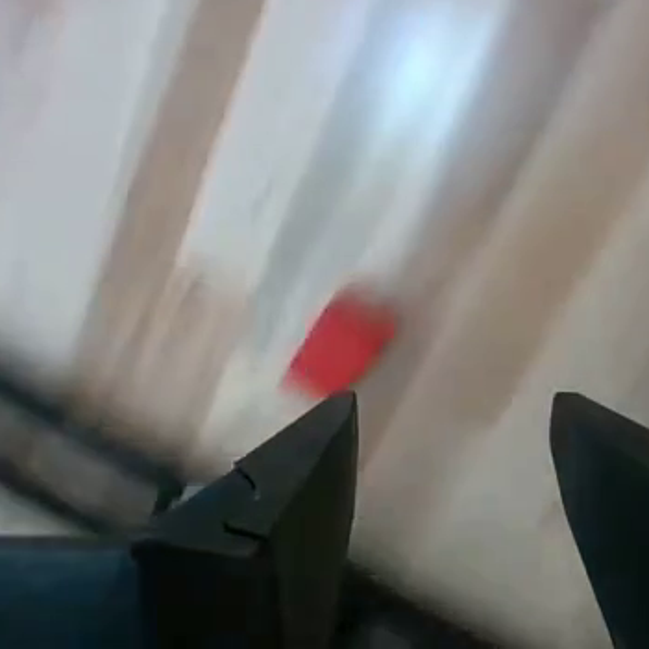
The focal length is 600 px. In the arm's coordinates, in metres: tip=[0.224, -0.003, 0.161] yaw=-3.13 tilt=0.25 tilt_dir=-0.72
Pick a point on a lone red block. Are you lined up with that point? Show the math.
Lone red block: at (342, 341)
Where the gripper would land: (493, 299)
Gap right in the picture ≈ -0.068 m
Gap up in the picture ≈ -0.020 m
Picture right, in the arm's axes = (cos(yaw), sin(yaw)) = (cos(-3.13), sin(-3.13)) = (-1.000, -0.012)
Picture up, in the arm's axes = (-sin(yaw), cos(yaw)) = (0.012, -1.000)
Move = gap right × picture right + gap up × picture up = -0.068 × (-1.000, -0.012) + (-0.020) × (0.012, -1.000) = (0.068, 0.021) m
Target = tip + move = (0.224, -0.003) + (0.068, 0.021) = (0.292, 0.018) m
Length of the move = √(0.068² + 0.021²) = 0.071 m
Lined up (within 0.02 m)? 0.071 ≥ 0.02, so no
